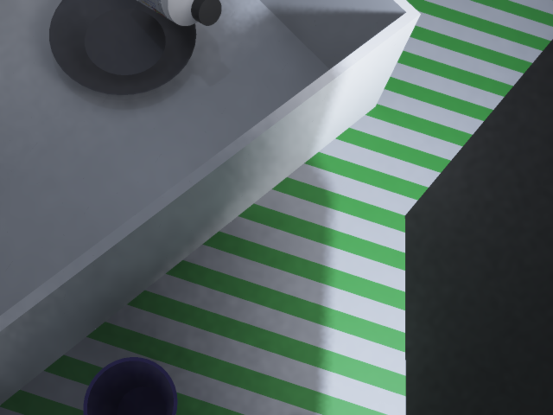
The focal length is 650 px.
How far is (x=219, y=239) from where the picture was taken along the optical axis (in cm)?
67.4

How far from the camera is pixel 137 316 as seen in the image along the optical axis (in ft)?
2.09

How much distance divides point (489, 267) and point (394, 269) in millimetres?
325

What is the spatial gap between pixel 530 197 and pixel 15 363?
425mm

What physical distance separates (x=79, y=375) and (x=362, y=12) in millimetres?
447

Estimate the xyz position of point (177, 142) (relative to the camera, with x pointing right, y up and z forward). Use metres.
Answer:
(-0.108, 0.071, 0.706)

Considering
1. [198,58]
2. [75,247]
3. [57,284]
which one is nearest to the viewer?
[57,284]

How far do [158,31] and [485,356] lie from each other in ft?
1.80

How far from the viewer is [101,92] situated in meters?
0.70

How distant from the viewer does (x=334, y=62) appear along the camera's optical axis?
0.74 meters

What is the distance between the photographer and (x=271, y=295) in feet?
2.16

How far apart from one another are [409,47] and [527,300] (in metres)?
0.53

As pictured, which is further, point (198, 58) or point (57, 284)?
point (198, 58)

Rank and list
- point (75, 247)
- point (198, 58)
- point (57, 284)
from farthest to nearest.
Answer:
1. point (198, 58)
2. point (75, 247)
3. point (57, 284)

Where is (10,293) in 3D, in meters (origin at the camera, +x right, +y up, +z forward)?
(-0.259, -0.084, 0.630)

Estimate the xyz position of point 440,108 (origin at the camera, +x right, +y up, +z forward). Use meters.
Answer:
(0.192, 0.116, 0.760)

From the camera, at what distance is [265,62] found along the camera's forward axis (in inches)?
29.68

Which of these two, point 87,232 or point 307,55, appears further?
point 307,55

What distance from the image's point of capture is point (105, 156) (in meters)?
0.69

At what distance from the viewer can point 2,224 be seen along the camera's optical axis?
0.65 meters

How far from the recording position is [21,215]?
0.66m

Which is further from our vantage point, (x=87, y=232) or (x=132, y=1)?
(x=132, y=1)

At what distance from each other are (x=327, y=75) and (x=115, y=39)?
0.30m
